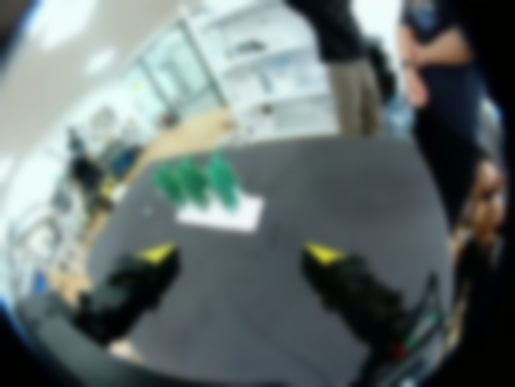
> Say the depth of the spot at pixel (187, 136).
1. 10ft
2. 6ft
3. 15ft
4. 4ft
1
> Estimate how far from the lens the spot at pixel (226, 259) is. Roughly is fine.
1ft
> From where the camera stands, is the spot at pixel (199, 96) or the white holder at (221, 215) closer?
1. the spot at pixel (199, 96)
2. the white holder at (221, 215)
2
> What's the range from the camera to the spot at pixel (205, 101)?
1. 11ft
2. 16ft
1
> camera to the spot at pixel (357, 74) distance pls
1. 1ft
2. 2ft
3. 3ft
2
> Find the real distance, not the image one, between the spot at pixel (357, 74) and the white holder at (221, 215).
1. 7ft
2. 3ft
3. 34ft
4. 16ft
2
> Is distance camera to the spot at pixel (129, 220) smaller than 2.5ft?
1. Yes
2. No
1
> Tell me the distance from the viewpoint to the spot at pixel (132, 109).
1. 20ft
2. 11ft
2
